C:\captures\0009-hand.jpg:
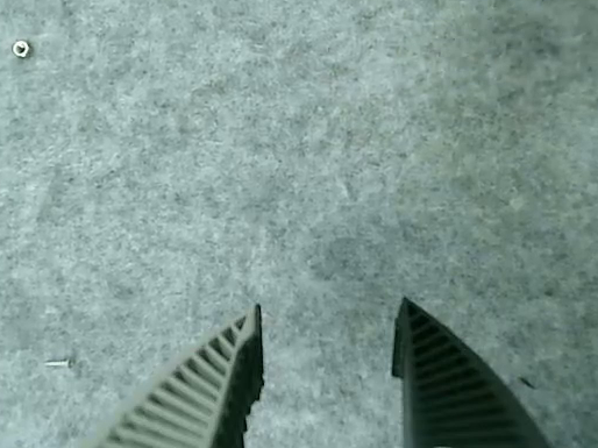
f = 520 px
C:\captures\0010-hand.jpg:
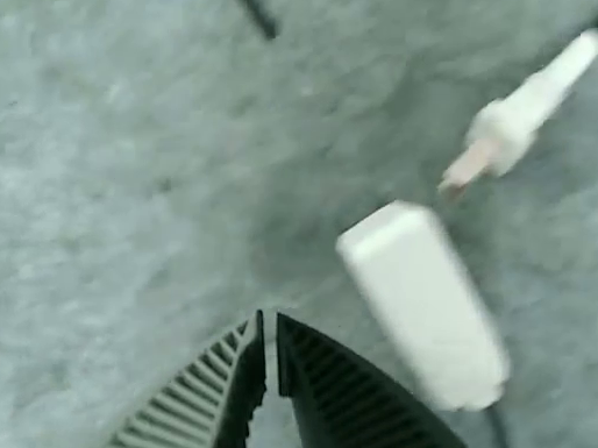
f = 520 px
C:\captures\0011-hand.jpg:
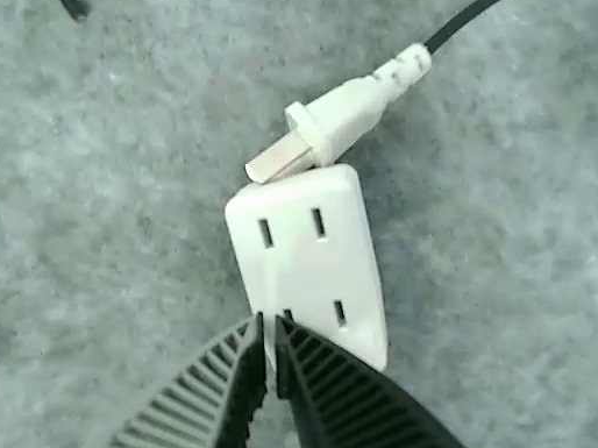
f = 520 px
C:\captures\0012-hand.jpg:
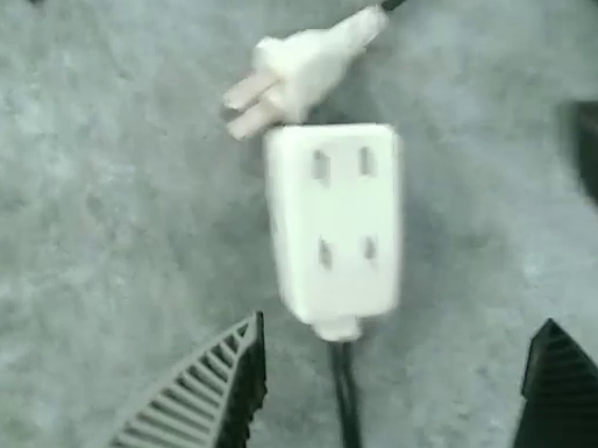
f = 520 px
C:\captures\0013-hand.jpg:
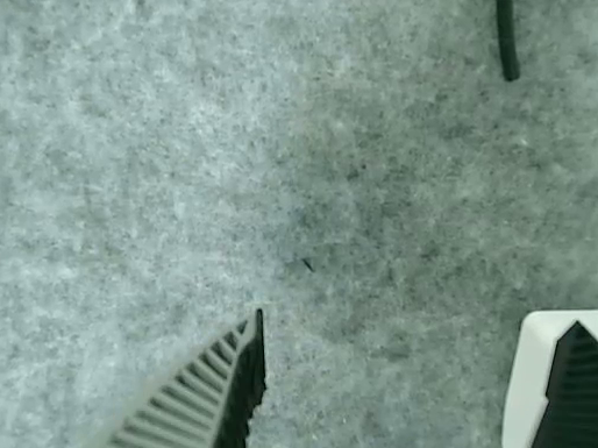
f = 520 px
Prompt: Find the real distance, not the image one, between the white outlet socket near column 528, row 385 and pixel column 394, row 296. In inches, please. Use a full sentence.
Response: Pixel column 394, row 296 lies at a distance from the white outlet socket near column 528, row 385 of about 1.7 inches.

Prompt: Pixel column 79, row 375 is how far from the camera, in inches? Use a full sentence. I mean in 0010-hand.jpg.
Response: The camera sees pixel column 79, row 375 at a depth of 6.0 inches.

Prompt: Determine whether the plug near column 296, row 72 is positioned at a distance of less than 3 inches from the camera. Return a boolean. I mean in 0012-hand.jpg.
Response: false

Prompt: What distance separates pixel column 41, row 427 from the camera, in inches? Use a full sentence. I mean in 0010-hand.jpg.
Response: The distance from the camera to pixel column 41, row 427 comes out to 6.0 inches.

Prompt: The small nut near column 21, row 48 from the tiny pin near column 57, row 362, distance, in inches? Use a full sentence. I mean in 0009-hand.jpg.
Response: The direct distance between the small nut near column 21, row 48 and the tiny pin near column 57, row 362 works out to 4.2 inches.

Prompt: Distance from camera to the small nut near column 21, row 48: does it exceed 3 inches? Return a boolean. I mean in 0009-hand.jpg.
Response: true

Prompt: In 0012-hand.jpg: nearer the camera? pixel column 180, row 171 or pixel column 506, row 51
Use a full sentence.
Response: Between pixel column 180, row 171 and pixel column 506, row 51, the one that comes first in depth is pixel column 180, row 171.

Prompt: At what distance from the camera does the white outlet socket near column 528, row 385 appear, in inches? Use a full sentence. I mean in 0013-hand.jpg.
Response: The distance from the camera to the white outlet socket near column 528, row 385 comes out to 5.5 inches.

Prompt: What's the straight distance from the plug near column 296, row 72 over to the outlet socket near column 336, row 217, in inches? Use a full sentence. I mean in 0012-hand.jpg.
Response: The plug near column 296, row 72 and the outlet socket near column 336, row 217 are 1.6 inches apart.

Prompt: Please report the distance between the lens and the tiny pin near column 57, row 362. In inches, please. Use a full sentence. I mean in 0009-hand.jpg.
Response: The tiny pin near column 57, row 362 lies at roughly 6.7 inches from the camera.

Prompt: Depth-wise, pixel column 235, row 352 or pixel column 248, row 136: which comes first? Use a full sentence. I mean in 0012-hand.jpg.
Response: Looking at pixel column 235, row 352 and pixel column 248, row 136, the camera sits closer to pixel column 235, row 352.

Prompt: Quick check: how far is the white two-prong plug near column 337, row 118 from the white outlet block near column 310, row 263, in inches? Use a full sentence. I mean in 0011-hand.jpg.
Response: The Euclidean distance from the white two-prong plug near column 337, row 118 to the white outlet block near column 310, row 263 measures 1.4 inches.

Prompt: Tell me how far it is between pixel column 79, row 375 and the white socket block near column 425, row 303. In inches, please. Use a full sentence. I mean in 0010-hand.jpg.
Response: Measured in 3D, the distance from pixel column 79, row 375 to the white socket block near column 425, row 303 is 3.9 inches.

